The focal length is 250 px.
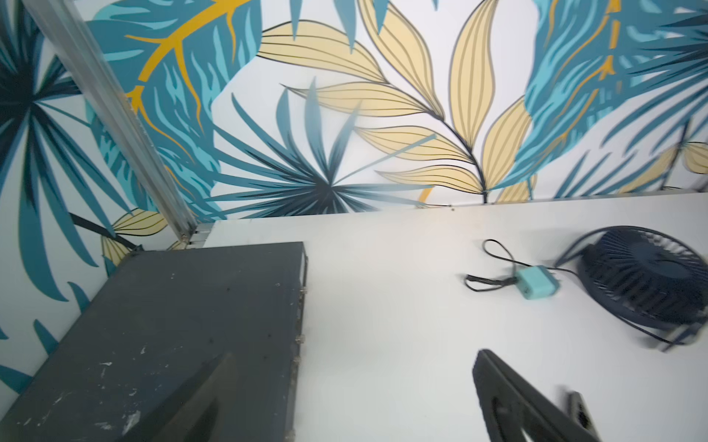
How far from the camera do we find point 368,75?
1.290 feet

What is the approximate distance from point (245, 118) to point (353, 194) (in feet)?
0.783

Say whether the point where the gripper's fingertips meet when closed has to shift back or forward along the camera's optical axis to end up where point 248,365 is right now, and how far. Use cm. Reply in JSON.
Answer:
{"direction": "forward", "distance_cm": 18.3}

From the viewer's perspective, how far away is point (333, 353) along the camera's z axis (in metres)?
0.328

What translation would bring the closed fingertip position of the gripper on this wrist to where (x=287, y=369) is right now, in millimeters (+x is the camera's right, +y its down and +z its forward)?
(-74, 106, 181)

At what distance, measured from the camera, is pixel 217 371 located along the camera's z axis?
8.4 cm

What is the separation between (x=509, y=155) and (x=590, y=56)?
0.584 feet

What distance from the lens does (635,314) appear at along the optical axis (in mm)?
340

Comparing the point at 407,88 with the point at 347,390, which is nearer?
the point at 347,390

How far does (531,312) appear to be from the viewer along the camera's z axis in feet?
1.193

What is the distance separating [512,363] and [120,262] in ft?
1.916

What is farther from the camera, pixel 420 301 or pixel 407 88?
pixel 407 88

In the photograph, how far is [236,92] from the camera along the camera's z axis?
391mm

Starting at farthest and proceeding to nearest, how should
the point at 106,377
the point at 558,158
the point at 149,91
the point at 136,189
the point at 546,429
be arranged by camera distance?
the point at 558,158 > the point at 136,189 > the point at 149,91 > the point at 106,377 > the point at 546,429

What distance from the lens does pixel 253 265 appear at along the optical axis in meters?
0.378

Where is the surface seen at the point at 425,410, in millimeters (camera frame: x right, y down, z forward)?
(82, 204, 282)

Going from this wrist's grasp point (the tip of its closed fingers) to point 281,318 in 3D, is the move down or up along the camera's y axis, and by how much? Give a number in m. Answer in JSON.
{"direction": "down", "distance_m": 0.068}

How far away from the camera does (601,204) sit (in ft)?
1.757

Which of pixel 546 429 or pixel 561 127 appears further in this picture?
pixel 561 127

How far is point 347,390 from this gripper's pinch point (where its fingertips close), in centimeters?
24.8

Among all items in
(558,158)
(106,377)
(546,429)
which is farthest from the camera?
(558,158)

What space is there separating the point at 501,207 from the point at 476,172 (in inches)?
3.63

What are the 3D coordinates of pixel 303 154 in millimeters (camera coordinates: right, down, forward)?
(-93, -114, 464)

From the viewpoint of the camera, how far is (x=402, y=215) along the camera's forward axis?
522 millimetres

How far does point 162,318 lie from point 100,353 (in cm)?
6.5

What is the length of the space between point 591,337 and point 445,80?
411 mm

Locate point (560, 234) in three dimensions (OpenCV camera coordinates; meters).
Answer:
(0.397, 0.026, 0.474)
